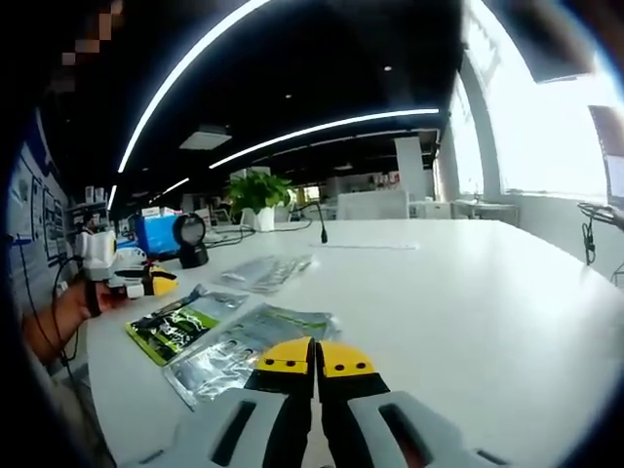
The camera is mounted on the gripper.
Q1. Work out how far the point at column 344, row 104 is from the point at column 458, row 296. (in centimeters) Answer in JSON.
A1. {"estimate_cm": 392}

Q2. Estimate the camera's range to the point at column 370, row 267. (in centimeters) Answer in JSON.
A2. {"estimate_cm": 36}

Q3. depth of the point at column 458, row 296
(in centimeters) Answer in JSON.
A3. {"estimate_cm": 21}

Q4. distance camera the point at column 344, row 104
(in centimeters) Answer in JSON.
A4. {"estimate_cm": 318}

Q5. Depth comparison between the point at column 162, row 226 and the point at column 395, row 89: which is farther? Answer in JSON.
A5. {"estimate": "point at column 395, row 89"}

